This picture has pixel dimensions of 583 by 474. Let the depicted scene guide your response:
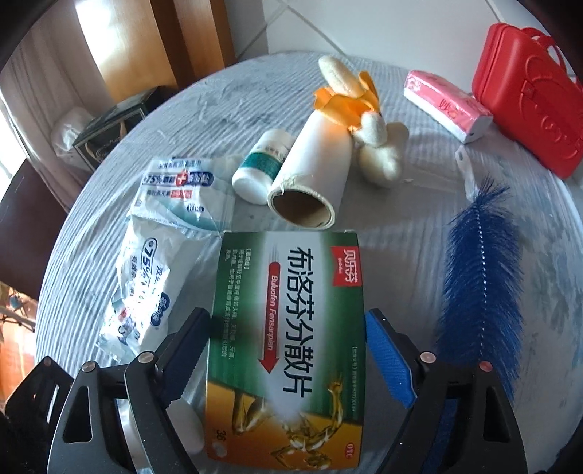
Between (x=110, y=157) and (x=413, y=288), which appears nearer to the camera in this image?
(x=413, y=288)

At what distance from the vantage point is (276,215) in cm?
16.4

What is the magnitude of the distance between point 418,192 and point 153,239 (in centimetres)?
20.9

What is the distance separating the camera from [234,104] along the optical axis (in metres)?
0.25

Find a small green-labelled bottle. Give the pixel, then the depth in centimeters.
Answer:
[262,164], 14.5 centimeters

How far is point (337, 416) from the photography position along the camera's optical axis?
3.36 inches

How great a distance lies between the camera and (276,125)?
217 millimetres

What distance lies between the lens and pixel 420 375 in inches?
2.49

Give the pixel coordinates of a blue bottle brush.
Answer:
[477, 277]

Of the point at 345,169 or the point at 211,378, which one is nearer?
the point at 211,378

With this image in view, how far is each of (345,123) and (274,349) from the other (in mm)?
141

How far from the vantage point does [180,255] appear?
124 millimetres

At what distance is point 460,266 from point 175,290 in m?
0.19

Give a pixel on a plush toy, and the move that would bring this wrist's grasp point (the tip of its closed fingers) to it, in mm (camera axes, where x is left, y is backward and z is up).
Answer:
(364, 120), offset (-46, 15, 115)

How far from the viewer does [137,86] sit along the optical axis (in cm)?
38.8

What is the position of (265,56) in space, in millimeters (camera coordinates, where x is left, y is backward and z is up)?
(49, -360, 425)

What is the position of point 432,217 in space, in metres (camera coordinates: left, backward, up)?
(-0.120, -0.156, 0.026)

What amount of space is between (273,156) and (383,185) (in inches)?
3.32

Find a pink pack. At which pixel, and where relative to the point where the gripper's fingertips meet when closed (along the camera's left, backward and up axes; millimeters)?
[447,105], offset (-200, -54, 216)

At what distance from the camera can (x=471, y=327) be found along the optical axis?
0.10 m

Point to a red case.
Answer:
(528,105)

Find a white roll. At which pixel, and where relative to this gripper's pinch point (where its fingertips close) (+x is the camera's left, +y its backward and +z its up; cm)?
[313,171], offset (-1.4, 0.4, 8.2)

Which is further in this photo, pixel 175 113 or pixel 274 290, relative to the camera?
pixel 175 113
